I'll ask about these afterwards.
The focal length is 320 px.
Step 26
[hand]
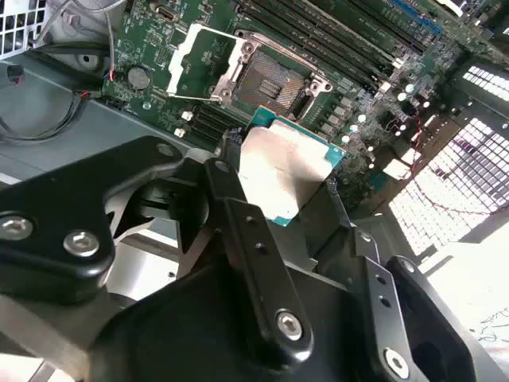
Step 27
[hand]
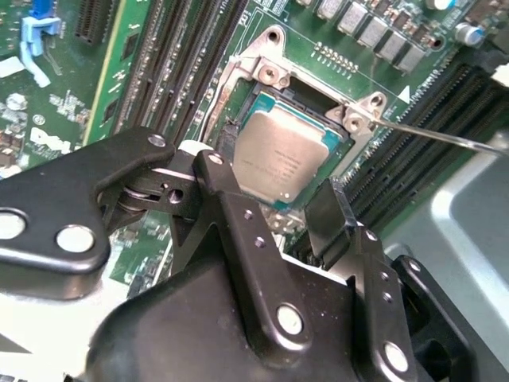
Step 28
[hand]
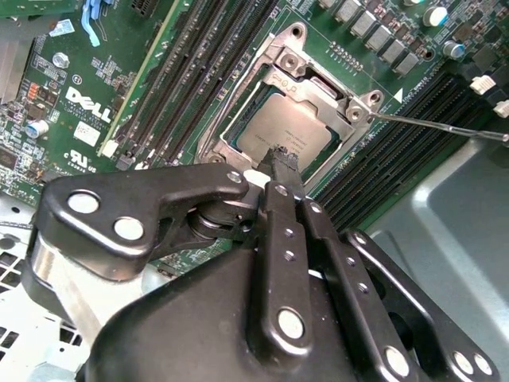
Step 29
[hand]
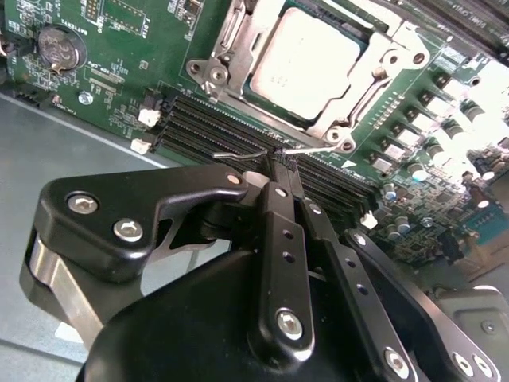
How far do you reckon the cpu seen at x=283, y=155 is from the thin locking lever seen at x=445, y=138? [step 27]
6.9 centimeters
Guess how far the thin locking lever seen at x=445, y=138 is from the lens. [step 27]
10.8 centimeters
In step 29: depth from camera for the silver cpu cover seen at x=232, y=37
14.5 centimeters
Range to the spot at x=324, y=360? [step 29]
6.6 centimeters
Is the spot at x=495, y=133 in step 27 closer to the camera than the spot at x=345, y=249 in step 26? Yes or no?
no
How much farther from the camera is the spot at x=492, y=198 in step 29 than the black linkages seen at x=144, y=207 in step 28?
10.5 centimeters
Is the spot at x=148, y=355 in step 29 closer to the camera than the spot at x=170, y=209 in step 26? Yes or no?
yes
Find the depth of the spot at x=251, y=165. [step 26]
15.0 centimeters
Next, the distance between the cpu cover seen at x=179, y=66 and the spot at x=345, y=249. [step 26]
19.6 centimeters
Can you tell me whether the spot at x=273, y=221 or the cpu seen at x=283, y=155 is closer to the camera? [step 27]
the cpu seen at x=283, y=155
